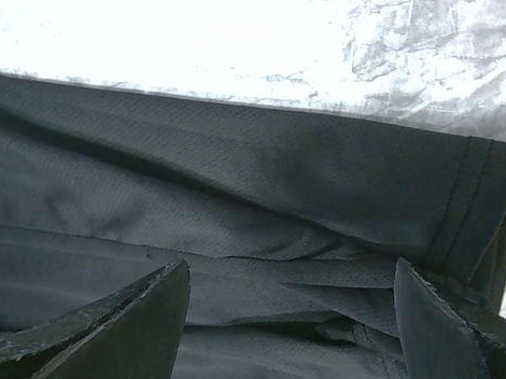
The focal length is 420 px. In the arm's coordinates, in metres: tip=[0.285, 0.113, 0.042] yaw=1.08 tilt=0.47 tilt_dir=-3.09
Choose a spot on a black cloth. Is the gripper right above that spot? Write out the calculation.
Black cloth: at (84, 188)
Where the gripper would land: (309, 235)
Offset right in the picture ≈ -0.103 m
Offset up in the picture ≈ 0.011 m
Picture right, in the arm's axes = (cos(yaw), sin(yaw)) = (cos(1.08), sin(1.08)) = (0.471, 0.882)
Picture up, in the arm's axes = (-sin(yaw), cos(yaw)) = (-0.882, 0.471)
Move = offset right × picture right + offset up × picture up = -0.103 × (0.471, 0.882) + 0.011 × (-0.882, 0.471) = (-0.058, -0.086) m
New position = tip + move = (0.285, 0.113) + (-0.058, -0.086) = (0.227, 0.027) m
Distance to move = √((-0.058)² + (-0.086)²) = 0.104 m
Lined up (within 0.02 m)? 0.104 ≥ 0.02, so no
